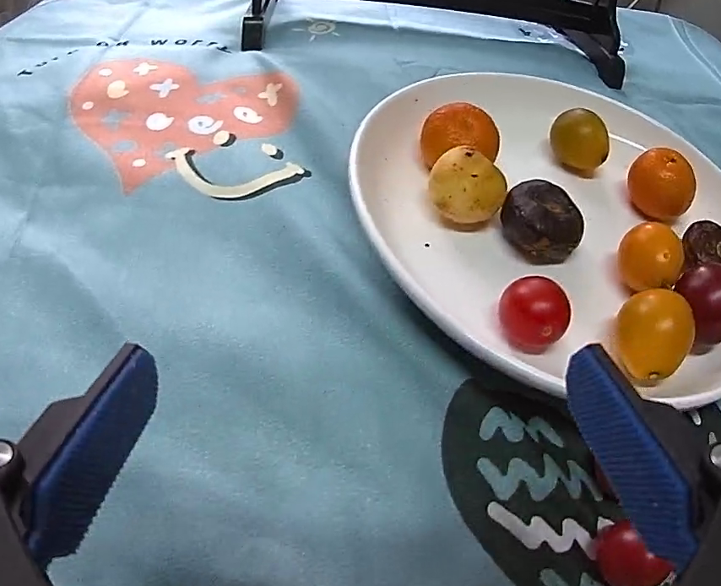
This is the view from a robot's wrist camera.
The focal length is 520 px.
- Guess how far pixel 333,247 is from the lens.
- 9.6 inches
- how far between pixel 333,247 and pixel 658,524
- 7.6 inches
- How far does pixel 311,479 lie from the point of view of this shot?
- 7.0 inches
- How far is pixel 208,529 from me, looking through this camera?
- 6.3 inches
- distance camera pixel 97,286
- 8.3 inches
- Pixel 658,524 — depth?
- 2.8 inches
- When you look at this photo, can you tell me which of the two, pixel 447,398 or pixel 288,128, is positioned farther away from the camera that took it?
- Pixel 288,128
